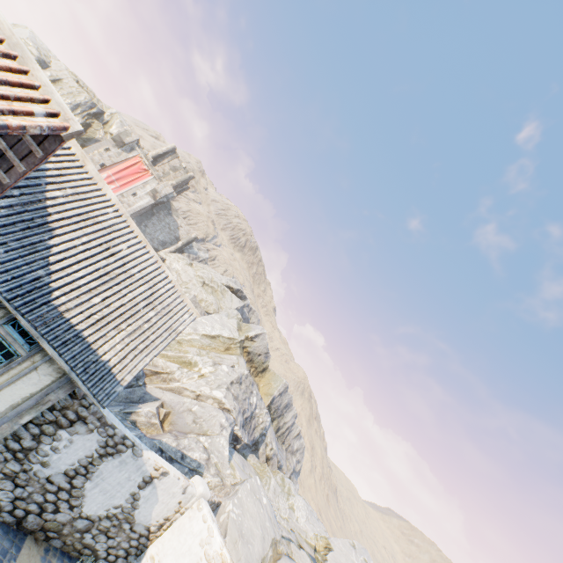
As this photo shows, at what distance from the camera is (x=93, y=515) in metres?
7.86

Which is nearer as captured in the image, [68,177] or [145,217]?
[68,177]

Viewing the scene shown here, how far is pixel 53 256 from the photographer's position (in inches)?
267

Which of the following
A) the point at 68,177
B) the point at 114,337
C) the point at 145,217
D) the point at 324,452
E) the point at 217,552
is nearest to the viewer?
the point at 114,337

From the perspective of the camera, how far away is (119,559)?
8.52m

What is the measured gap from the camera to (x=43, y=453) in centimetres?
680

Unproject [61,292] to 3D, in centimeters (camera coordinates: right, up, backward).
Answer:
(-515, -26, -658)

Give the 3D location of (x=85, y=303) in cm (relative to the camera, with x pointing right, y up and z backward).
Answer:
(-485, -56, -698)

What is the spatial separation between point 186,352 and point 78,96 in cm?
3510

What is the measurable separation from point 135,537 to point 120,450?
3291 millimetres

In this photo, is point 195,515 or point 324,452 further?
point 324,452

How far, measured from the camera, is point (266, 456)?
25.5 meters

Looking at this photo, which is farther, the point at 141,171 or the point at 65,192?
the point at 141,171

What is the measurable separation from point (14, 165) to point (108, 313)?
3.79 m

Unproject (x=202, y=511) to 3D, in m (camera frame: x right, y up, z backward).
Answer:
(-2.62, -7.65, -9.36)

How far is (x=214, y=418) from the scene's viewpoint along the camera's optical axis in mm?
16797

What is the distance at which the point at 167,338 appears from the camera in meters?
8.49

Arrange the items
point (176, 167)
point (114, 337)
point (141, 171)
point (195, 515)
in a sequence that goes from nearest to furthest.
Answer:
point (114, 337)
point (195, 515)
point (141, 171)
point (176, 167)

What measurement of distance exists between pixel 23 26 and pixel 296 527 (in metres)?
63.0

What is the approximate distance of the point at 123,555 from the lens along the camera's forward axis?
857cm

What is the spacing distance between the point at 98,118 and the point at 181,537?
46.7 meters

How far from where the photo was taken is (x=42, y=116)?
4062 millimetres

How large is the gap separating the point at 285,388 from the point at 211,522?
2286 cm
